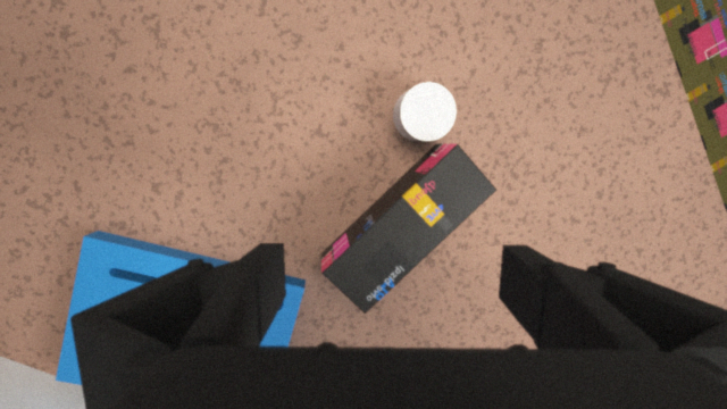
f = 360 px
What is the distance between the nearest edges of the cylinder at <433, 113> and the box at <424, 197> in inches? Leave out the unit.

0.2

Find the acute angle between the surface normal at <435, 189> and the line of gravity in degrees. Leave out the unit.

0

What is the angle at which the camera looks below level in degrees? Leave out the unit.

78

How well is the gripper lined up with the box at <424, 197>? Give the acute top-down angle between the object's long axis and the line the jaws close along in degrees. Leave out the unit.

44

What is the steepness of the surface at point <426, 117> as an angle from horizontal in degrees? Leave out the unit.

0

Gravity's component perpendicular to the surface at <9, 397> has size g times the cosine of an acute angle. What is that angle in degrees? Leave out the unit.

90

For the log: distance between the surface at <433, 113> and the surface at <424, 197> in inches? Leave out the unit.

1.9

